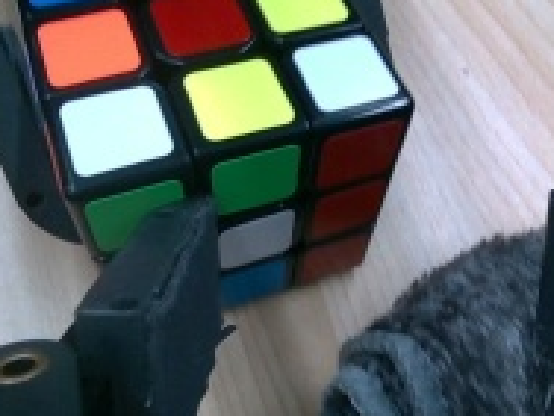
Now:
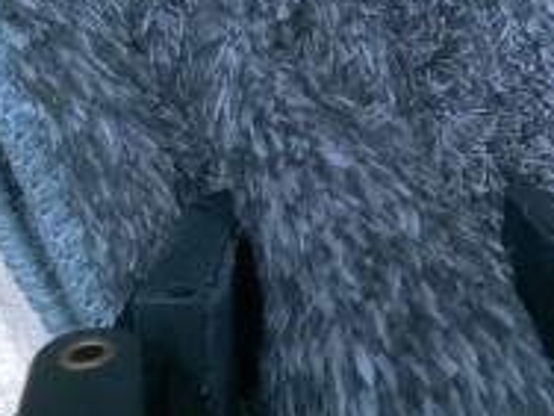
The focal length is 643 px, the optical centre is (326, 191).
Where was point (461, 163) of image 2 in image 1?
out of view
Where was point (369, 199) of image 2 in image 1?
out of view
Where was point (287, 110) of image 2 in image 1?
out of view
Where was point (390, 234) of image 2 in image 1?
out of view
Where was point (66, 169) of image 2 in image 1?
out of view
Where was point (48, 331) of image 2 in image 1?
out of view
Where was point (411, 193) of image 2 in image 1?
out of view
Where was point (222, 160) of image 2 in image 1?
out of view
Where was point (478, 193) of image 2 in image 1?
out of view
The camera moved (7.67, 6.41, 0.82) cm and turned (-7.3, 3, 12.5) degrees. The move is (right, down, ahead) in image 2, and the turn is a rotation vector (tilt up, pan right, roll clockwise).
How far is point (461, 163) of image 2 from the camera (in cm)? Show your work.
In image 1: out of view, so can't triangulate
Depth by eye ≈ 10.1 cm
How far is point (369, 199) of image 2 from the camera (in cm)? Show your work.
In image 1: out of view, so can't triangulate
Depth by eye ≈ 8.7 cm
